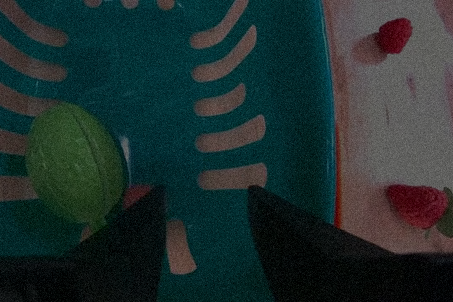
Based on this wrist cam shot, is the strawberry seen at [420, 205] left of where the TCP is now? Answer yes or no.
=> No
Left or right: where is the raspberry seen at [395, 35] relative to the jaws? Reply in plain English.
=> Looks like right.
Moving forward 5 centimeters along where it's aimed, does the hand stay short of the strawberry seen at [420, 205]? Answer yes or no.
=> Yes
